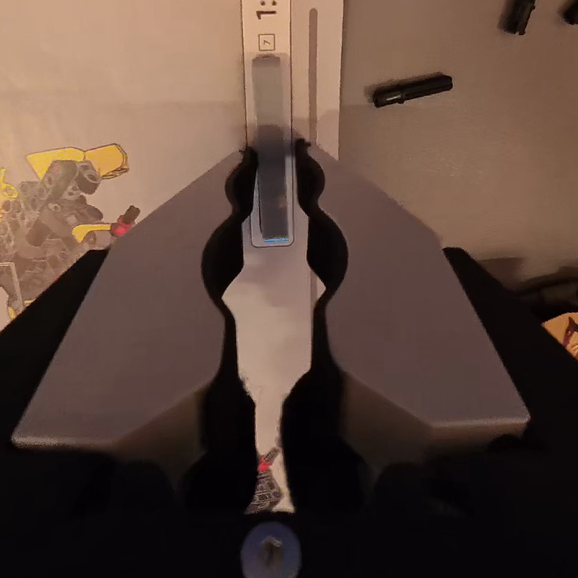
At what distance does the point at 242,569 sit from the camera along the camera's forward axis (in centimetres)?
5.5

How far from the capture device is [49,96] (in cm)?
13.5

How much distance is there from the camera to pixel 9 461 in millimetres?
66

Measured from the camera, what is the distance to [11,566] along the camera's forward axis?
5.5 centimetres

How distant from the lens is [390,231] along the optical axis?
100 millimetres

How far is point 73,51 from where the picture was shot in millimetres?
130

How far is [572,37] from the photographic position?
146 millimetres

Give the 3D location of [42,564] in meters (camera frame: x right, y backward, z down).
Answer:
(-0.024, -0.054, 0.025)

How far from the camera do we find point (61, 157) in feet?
0.471

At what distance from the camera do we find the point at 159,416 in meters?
0.070
